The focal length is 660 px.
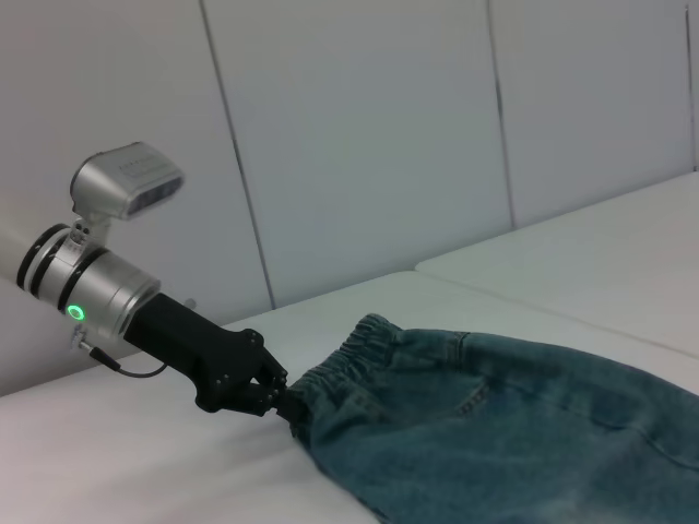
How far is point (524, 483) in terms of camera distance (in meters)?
0.397

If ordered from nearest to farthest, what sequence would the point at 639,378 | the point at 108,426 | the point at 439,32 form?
the point at 639,378
the point at 108,426
the point at 439,32

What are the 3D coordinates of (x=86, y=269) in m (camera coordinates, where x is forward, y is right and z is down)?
(0.441, -0.178, 0.004)

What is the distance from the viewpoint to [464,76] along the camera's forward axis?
2.848ft

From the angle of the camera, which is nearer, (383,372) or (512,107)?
(383,372)

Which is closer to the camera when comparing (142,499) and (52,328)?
(142,499)

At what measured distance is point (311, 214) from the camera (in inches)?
31.99

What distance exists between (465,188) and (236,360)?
0.529 metres

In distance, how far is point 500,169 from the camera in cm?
92.5

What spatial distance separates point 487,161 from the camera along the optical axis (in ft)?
2.989

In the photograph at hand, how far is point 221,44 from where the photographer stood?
2.393ft

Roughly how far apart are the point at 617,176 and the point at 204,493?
817mm

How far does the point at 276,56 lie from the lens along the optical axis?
757mm

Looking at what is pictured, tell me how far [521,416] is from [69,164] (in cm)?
51.6

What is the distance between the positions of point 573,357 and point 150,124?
497 mm

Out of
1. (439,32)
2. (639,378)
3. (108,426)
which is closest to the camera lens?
(639,378)

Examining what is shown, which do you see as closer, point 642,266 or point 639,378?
point 639,378

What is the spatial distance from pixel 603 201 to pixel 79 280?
2.695 ft

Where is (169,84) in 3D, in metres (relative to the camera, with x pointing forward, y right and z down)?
(0.714, -0.200, -0.192)

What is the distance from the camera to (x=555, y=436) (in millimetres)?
433

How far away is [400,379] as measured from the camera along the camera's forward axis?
0.512 metres

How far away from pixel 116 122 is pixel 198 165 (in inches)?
3.71

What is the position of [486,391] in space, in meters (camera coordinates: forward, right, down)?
(0.482, 0.094, 0.093)
